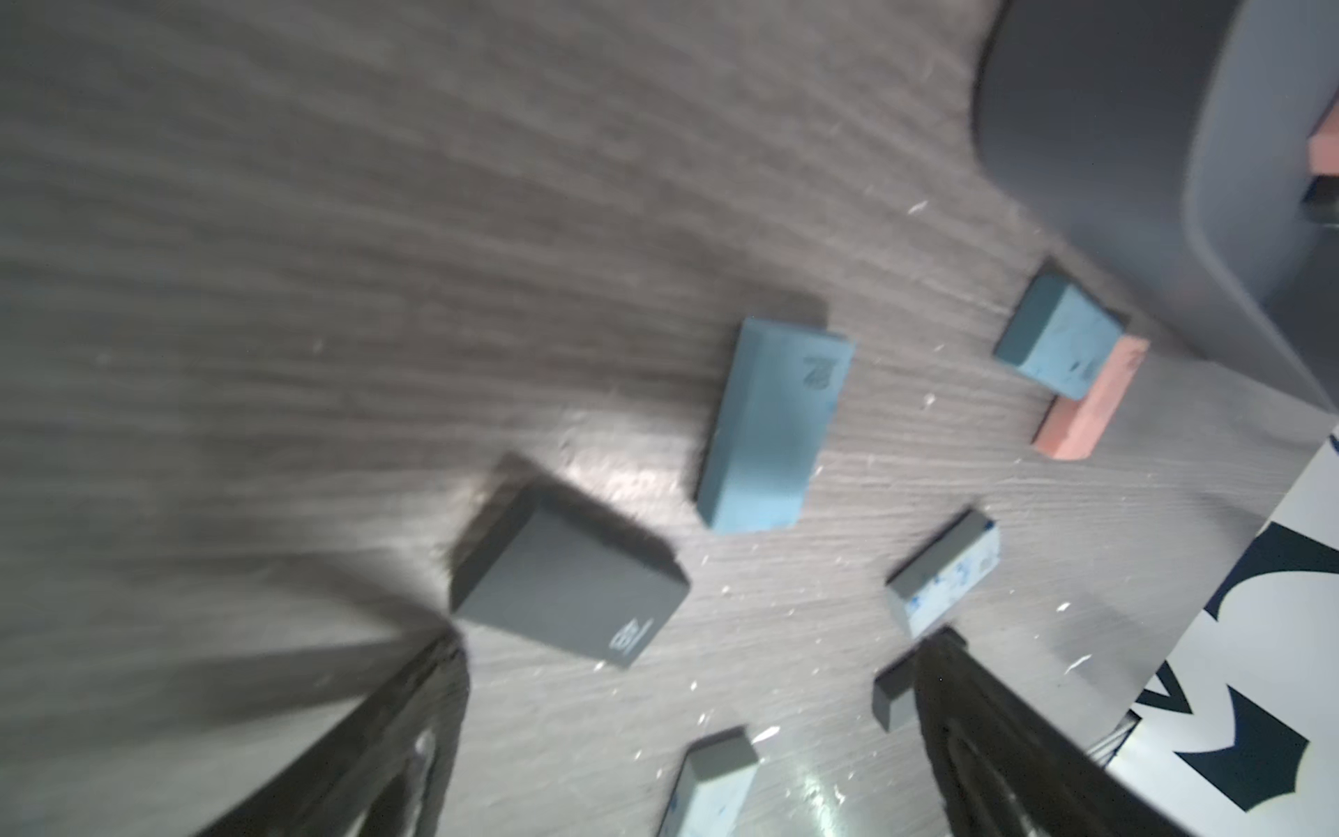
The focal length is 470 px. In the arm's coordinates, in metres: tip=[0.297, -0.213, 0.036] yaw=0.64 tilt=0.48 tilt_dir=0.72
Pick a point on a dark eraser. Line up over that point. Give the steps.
Dark eraser: pixel (574, 579)
Going straight down, the gripper lands at: (654, 616)
Error right in the picture ≈ -0.017 m
Error up in the picture ≈ 0.017 m
Picture right, in the arm's axes = (cos(yaw), sin(yaw)) = (cos(0.64), sin(0.64)) = (0.802, 0.597)
Picture up, in the arm's axes = (-sin(yaw), cos(yaw)) = (-0.597, 0.802)
Move = error right * picture right + error up * picture up = -0.017 * (0.802, 0.597) + 0.017 * (-0.597, 0.802) = (-0.024, 0.003) m
Target = tip + move = (0.297, -0.213) + (-0.024, 0.003) = (0.273, -0.210) m
Length of the move = sqrt((-0.024)^2 + 0.003^2) = 0.024 m
Lined up before the move (within 0.02 m)? 0.024 >= 0.02, so no
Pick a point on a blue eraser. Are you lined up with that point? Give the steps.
Blue eraser: pixel (792, 361)
Going straight down, the gripper lands at: (654, 616)
Error right in the picture ≈ 0.030 m
Error up in the picture ≈ 0.054 m
Picture right, in the arm's axes = (cos(yaw), sin(yaw)) = (cos(0.64), sin(0.64)) = (0.802, 0.597)
Picture up, in the arm's axes = (-sin(yaw), cos(yaw)) = (-0.597, 0.802)
Move = error right * picture right + error up * picture up = 0.030 * (0.802, 0.597) + 0.054 * (-0.597, 0.802) = (-0.008, 0.061) m
Target = tip + move = (0.297, -0.213) + (-0.008, 0.061) = (0.289, -0.152) m
Length of the move = sqrt((-0.008)^2 + 0.061^2) = 0.062 m
Lined up (within 0.02 m)? 0.062 >= 0.02, so no
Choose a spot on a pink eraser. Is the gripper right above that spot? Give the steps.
Pink eraser: pixel (1076, 423)
Going straight down, the gripper lands at: (654, 616)
Error right in the picture ≈ 0.158 m
Error up in the picture ≈ 0.011 m
Picture right, in the arm's axes = (cos(yaw), sin(yaw)) = (cos(0.64), sin(0.64)) = (0.802, 0.597)
Picture up, in the arm's axes = (-sin(yaw), cos(yaw)) = (-0.597, 0.802)
Move = error right * picture right + error up * picture up = 0.158 * (0.802, 0.597) + 0.011 * (-0.597, 0.802) = (0.120, 0.103) m
Target = tip + move = (0.297, -0.213) + (0.120, 0.103) = (0.417, -0.110) m
Length of the move = sqrt(0.120^2 + 0.103^2) = 0.158 m
Lined up (within 0.02 m)? 0.158 >= 0.02, so no
